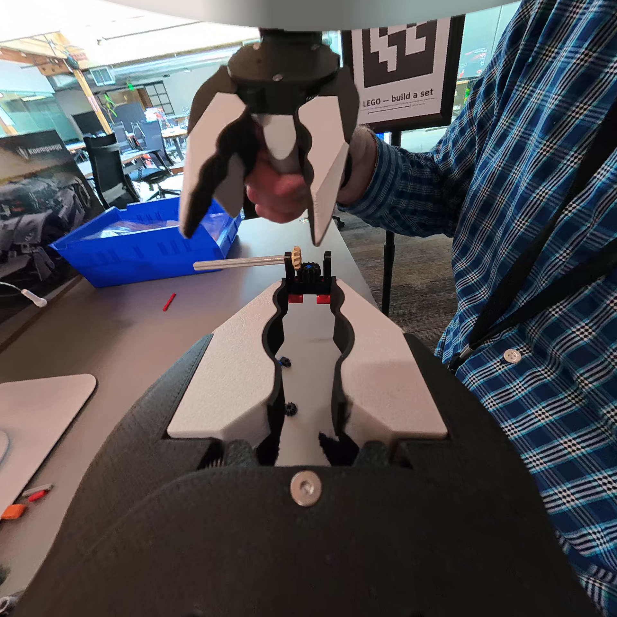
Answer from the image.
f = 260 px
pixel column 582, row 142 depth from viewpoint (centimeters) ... 15.0
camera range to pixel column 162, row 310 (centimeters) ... 43.6
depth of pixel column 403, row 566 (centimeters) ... 4.0
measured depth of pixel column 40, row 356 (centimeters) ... 38.6
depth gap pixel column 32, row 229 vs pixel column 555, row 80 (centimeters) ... 34.5
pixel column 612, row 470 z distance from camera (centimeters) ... 14.0
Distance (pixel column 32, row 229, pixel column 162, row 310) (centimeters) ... 34.5
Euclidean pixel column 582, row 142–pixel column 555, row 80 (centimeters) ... 5.0
